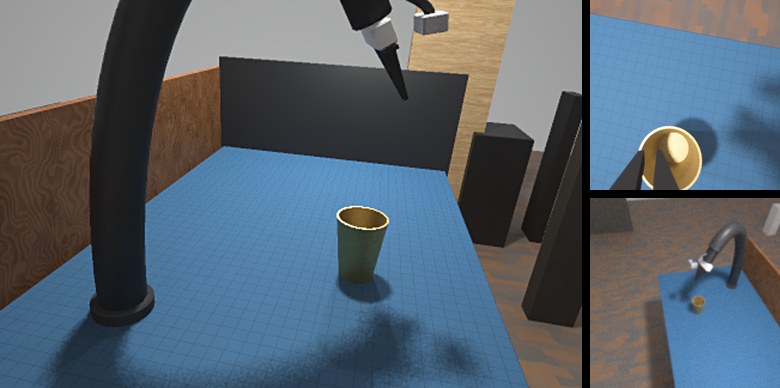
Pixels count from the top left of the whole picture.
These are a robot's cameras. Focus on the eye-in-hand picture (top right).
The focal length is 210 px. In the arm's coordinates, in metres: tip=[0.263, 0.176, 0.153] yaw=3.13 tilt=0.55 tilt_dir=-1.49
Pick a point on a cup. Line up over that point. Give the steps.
Cup: pixel (674, 154)
Going straight down, the gripper lands at: (674, 129)
Error right in the picture ≈ -0.006 m
Error up in the picture ≈ -0.051 m
Picture right, in the arm's axes = (cos(yaw), sin(yaw)) = (cos(3.13), sin(3.13)) = (-1.000, 0.012)
Picture up, in the arm's axes = (-sin(yaw), cos(yaw)) = (-0.012, -1.000)
Move = error right × picture right + error up × picture up = -0.006 × (-1.000, 0.012) + (-0.051) × (-0.012, -1.000) = (0.007, 0.051) m
New position = tip + move = (0.263, 0.176) + (0.007, 0.051) = (0.270, 0.227) m
Length of the move = √(0.007² + 0.051²) = 0.051 m
Already lined up (within 0.02 m)? 0.051 ≥ 0.02, so no
